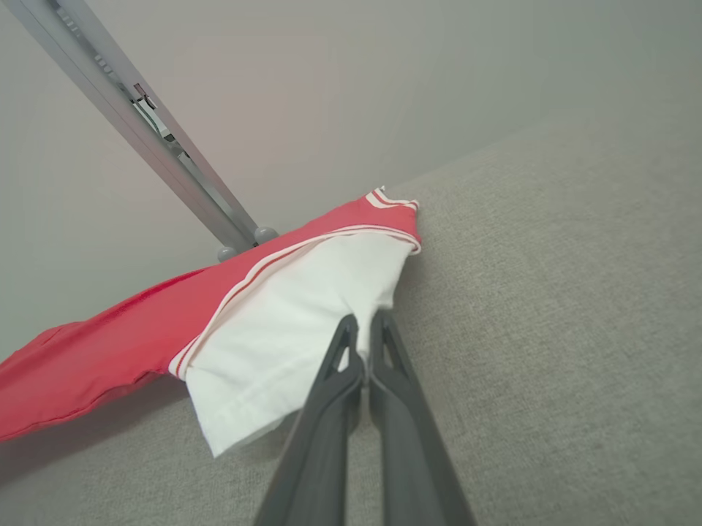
[INFO] less depth (the spot at (259,370) vs the spot at (543,77)): the spot at (259,370)
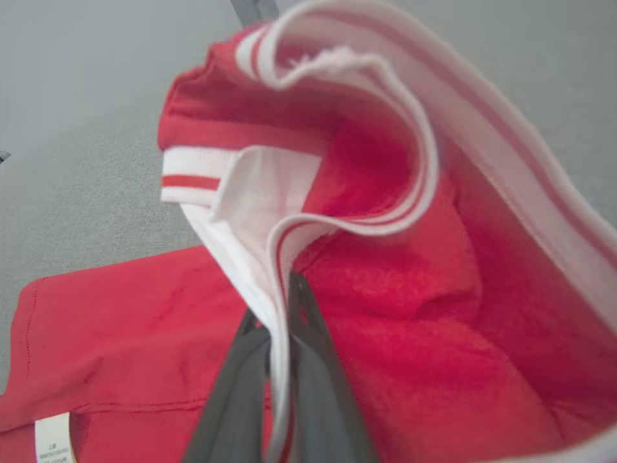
[INFO] less depth (the spot at (132,394) vs the spot at (52,49)): the spot at (132,394)
